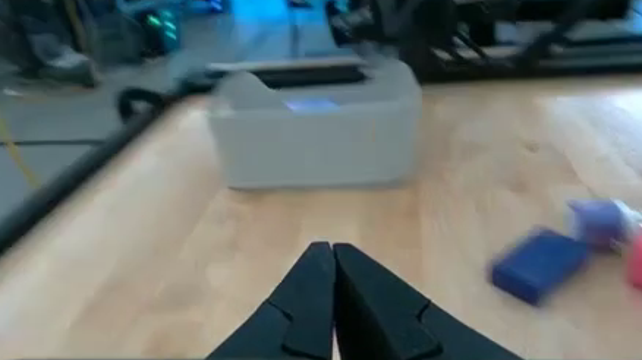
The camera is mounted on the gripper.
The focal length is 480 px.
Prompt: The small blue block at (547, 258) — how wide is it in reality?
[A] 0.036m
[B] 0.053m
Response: [A] 0.036m

